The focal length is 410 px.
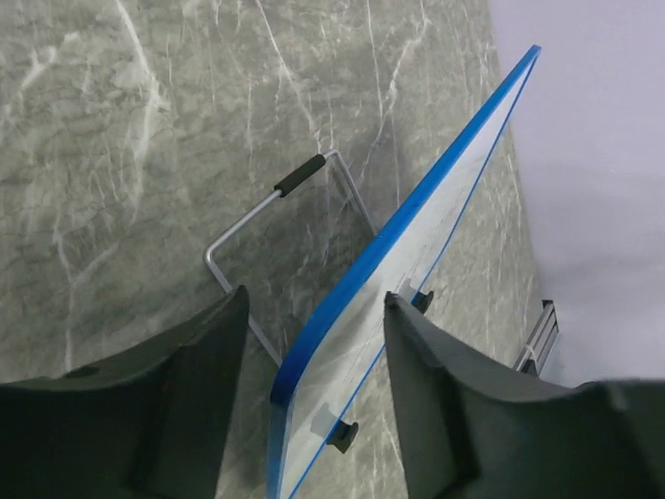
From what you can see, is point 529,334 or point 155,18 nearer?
point 155,18

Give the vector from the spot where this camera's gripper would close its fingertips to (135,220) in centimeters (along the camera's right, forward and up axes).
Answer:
(-10.0, 6.9, 3.5)

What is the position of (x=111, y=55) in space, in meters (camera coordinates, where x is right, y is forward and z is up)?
(-0.117, 0.215, 0.105)

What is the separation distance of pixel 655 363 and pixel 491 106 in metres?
0.797

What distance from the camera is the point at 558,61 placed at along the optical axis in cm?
67.2

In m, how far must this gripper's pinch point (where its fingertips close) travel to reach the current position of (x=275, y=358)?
0.149

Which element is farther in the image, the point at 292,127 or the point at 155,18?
the point at 292,127

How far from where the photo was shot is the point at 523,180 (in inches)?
28.74

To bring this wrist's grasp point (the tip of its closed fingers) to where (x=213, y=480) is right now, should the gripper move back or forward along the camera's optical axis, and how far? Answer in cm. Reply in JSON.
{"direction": "back", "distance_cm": 3.8}

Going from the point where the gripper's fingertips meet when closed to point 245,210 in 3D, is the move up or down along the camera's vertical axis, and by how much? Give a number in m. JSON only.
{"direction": "up", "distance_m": 0.046}

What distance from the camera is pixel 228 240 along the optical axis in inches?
10.24

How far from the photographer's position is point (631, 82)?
62.4 cm

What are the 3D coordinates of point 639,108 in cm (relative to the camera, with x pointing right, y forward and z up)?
(48.2, 62.8, 22.4)

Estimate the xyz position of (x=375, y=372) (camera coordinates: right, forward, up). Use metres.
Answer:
(0.040, 0.367, -0.109)

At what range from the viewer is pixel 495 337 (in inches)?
22.93

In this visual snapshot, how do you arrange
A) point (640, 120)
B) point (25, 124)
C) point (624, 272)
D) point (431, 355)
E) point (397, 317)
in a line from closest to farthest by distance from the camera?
point (431, 355), point (397, 317), point (25, 124), point (640, 120), point (624, 272)

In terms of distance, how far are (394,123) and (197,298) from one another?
279 mm

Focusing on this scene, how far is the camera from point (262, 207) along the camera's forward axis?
27.8cm

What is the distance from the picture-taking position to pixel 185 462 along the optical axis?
89 mm

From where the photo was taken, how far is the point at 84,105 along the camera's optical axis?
20.3 cm

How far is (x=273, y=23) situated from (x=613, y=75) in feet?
1.964

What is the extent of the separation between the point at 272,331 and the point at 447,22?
48.1cm

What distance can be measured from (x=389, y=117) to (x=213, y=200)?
230 mm

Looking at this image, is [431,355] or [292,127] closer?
[431,355]

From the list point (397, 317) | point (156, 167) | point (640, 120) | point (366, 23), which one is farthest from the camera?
point (640, 120)

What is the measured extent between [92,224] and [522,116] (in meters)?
0.741

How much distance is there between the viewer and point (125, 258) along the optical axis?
21.3 centimetres
